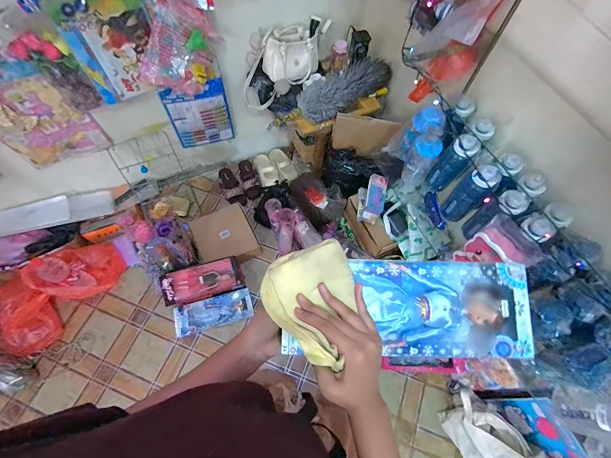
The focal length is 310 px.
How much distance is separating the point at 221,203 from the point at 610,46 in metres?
1.48

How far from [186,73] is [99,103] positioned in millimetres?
326

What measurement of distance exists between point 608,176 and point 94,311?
1.89 metres

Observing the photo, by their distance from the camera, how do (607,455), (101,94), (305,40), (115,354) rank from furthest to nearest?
(115,354)
(305,40)
(101,94)
(607,455)

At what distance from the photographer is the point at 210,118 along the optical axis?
4.504 feet

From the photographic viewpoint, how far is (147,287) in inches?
57.06

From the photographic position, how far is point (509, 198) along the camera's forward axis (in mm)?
763

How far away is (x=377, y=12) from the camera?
3.931ft

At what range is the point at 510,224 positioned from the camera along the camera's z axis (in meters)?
0.75

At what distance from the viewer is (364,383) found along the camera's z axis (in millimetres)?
345

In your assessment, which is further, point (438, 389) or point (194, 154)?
point (194, 154)

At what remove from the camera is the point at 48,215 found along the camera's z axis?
1502 millimetres

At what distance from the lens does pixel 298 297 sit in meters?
0.38

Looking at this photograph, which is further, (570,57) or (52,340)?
(52,340)

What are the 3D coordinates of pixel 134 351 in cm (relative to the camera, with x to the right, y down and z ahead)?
(-73.0, 52.4, 131.9)

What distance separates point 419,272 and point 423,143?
57.9 centimetres

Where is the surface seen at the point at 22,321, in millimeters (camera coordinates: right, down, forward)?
(-1133, 369, 1239)

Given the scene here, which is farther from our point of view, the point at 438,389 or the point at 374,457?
the point at 438,389

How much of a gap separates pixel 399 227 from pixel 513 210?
1.669 ft

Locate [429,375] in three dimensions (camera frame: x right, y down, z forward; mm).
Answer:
(512, 606, 1272)

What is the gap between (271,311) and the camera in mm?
374

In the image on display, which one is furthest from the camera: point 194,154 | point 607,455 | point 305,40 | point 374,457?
point 194,154

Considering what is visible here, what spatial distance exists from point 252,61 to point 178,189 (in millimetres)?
790
